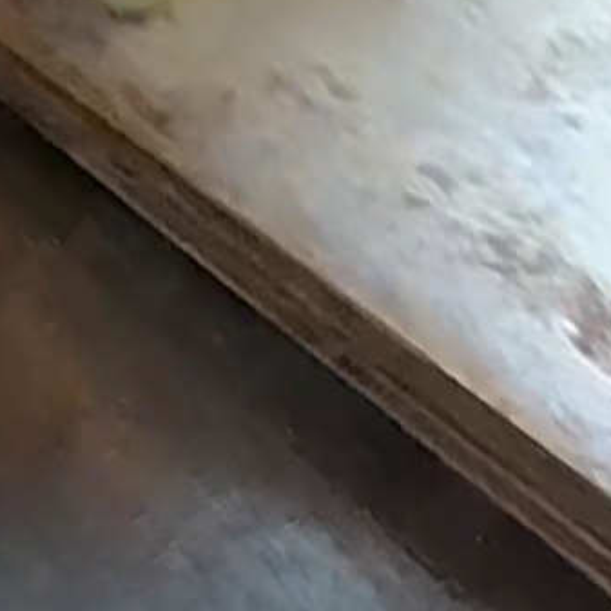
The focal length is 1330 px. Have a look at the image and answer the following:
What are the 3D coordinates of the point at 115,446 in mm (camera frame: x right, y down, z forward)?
(-80, 59, 552)

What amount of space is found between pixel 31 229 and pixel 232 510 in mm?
181

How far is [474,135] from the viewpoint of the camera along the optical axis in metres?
0.579

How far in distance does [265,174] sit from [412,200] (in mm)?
62

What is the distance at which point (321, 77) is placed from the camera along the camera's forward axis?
60.1 cm

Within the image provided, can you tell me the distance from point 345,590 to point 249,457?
7.0 centimetres

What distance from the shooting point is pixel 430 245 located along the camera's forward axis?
1.780ft

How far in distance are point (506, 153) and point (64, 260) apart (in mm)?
203

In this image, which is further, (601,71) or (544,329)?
(601,71)

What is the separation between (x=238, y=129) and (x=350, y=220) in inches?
2.81

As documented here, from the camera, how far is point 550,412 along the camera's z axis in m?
0.497

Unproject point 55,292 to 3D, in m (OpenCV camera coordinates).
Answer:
(-0.114, -0.006, 0.601)

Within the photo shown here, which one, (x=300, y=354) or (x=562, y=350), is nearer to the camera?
(x=562, y=350)

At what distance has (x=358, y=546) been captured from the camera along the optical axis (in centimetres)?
52.3

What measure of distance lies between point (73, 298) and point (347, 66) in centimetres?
15.9

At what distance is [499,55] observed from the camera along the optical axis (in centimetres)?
60.8

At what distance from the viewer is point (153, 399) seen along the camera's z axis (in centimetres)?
56.5

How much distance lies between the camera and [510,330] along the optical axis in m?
0.519

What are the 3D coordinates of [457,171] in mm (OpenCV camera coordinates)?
(62, -55, 567)

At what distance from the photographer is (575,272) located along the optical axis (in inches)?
21.05

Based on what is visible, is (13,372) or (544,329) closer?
(544,329)
